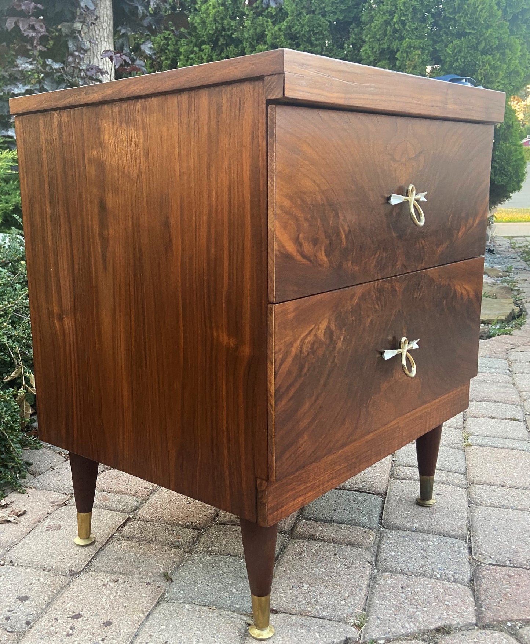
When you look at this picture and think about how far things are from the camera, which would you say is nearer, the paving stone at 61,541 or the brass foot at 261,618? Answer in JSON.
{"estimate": "brass foot"}

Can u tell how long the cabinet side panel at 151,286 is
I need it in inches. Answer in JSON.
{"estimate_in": 16.6}

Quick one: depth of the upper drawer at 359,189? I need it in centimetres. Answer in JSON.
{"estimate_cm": 99.6}

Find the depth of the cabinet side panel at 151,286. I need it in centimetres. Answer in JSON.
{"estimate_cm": 102.3}

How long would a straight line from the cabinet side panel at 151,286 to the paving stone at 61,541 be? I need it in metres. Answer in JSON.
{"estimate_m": 0.435}

